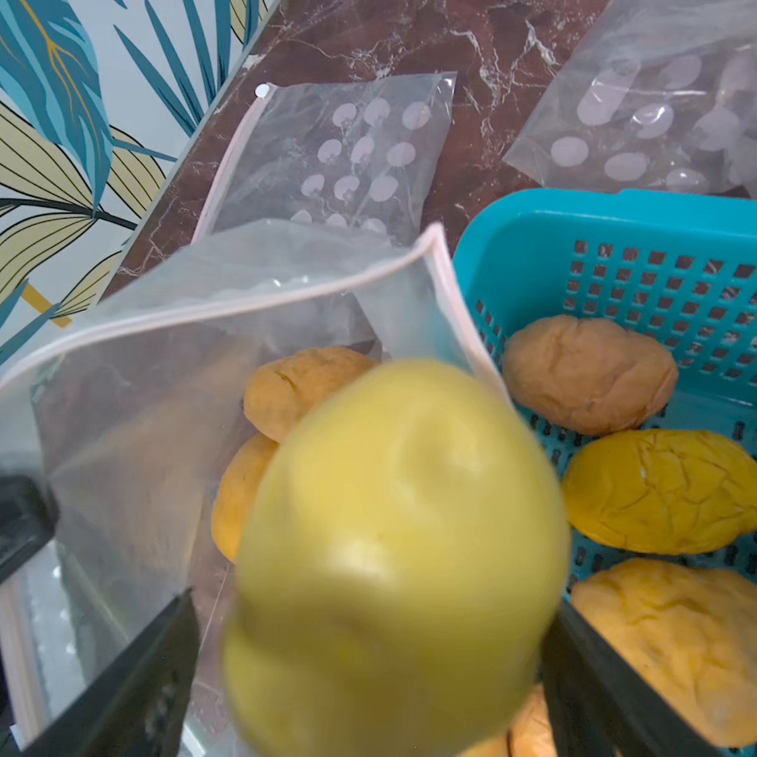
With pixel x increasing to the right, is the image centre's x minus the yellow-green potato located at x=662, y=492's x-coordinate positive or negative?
negative
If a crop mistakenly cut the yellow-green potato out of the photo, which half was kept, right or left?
left
